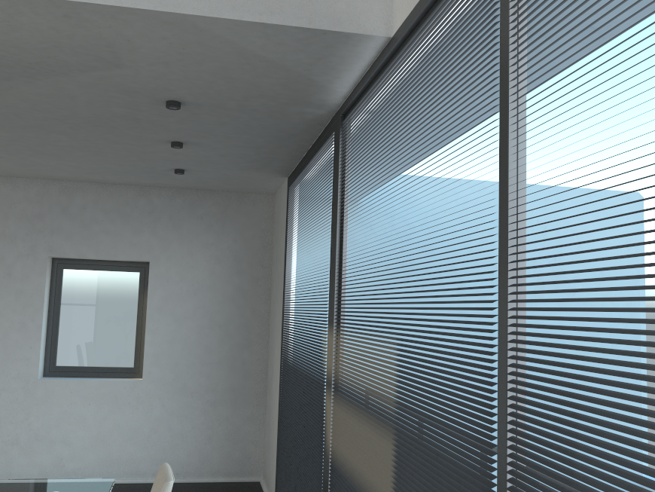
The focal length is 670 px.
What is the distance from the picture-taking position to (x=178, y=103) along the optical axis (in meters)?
3.63

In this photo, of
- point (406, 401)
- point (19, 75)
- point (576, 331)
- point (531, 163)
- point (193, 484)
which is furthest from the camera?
point (193, 484)

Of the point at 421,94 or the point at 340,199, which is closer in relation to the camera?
the point at 421,94

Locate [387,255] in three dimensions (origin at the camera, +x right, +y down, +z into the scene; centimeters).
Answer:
(24, 4, 270)

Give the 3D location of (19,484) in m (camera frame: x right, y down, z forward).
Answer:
(-1.43, 1.11, 3.11)

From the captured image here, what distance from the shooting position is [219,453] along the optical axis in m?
6.18

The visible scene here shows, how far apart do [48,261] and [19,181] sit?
0.77 metres

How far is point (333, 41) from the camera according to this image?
108 inches

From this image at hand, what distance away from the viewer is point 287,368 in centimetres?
505

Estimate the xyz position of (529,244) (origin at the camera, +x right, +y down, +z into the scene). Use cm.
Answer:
(45, 0, 151)

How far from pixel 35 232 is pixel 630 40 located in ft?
19.1

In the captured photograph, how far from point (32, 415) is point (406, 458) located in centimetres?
472

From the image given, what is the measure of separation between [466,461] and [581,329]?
66 cm

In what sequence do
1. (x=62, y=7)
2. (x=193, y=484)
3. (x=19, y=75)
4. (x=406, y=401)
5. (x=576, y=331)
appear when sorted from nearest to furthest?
(x=576, y=331) → (x=406, y=401) → (x=62, y=7) → (x=19, y=75) → (x=193, y=484)

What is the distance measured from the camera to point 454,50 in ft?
6.59

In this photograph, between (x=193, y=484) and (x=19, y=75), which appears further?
(x=193, y=484)

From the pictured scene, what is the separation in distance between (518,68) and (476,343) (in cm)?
70

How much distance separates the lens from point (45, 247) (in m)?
6.04

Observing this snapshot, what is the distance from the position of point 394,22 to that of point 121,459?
4.86m

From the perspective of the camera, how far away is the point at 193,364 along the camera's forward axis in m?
6.21

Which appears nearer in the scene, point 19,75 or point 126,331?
point 19,75

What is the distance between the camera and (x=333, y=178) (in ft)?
12.2

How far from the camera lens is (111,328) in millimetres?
6299
